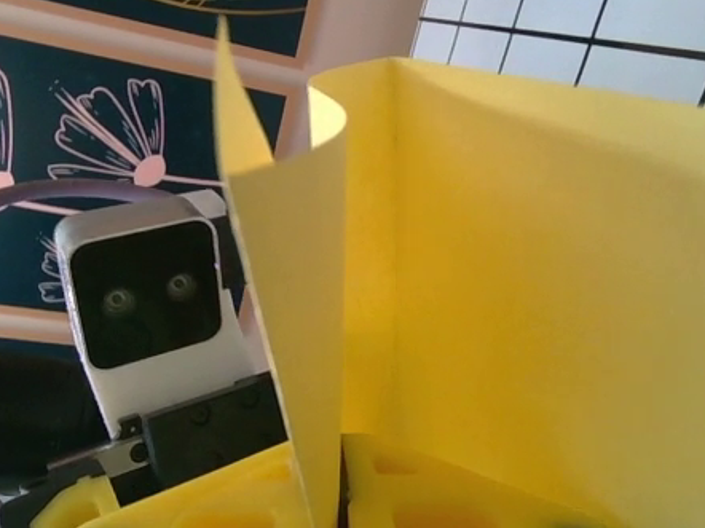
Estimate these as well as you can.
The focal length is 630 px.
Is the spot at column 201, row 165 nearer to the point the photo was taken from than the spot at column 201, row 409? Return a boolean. False
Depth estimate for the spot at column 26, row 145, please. 65 centimeters
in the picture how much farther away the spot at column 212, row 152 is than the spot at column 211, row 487 62 centimeters
